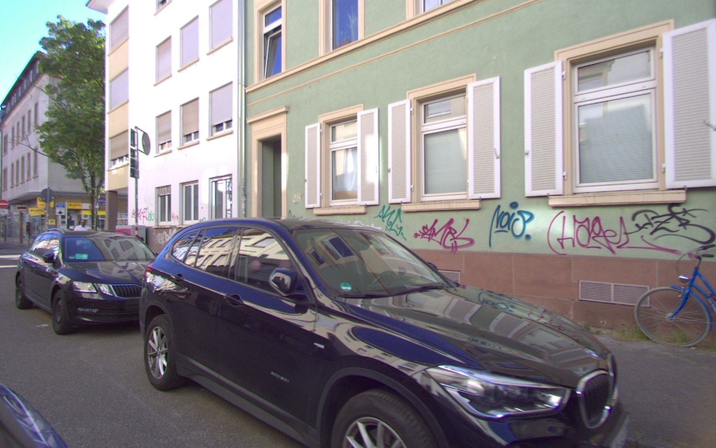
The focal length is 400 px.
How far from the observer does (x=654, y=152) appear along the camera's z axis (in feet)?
17.4

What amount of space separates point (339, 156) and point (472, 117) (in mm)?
3358

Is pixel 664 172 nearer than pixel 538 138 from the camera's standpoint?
Yes

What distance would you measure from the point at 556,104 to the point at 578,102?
0.31m

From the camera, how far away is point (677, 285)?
472cm

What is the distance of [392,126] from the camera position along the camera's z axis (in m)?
7.62

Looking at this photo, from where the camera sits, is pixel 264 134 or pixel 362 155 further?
pixel 264 134

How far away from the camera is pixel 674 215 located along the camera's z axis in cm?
494

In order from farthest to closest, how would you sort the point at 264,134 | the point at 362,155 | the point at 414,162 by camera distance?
the point at 264,134
the point at 362,155
the point at 414,162

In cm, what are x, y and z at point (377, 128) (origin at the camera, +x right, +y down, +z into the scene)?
(38, -183, 783)

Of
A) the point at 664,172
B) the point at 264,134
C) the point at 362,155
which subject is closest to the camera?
the point at 664,172

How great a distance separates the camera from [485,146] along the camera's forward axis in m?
6.44

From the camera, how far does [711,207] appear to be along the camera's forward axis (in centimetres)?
473

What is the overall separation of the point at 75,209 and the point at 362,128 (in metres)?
27.9

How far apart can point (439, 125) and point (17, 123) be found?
42408 mm

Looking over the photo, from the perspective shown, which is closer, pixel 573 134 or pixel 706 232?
pixel 706 232

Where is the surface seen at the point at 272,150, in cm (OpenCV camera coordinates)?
(-241, -199, 1106)

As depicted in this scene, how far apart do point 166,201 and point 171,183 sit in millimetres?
2472

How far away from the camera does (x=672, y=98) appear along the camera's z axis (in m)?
4.91

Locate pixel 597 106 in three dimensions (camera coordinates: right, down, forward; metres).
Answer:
(3.37, -1.61, 5.72)

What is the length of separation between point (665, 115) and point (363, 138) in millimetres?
4800

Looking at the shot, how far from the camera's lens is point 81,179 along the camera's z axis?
25089 mm

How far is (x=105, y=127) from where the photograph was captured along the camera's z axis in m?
18.5
